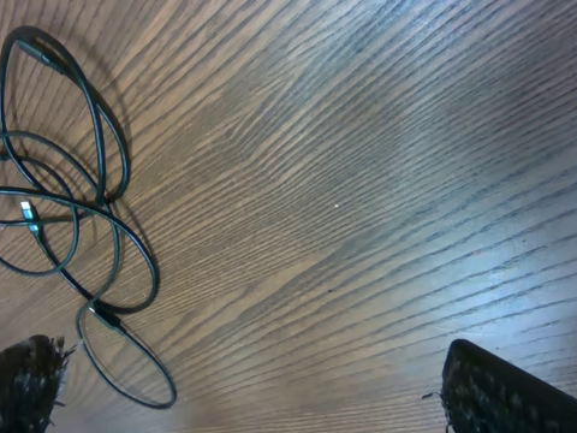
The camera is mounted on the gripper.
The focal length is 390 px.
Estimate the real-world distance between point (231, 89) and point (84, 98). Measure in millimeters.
approx. 114 mm
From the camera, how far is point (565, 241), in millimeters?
approx. 186 mm
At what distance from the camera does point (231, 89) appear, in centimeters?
approx. 21.1 cm
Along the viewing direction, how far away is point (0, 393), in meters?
approx. 0.067 m
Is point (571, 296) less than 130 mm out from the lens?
no
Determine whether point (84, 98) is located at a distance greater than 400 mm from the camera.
no
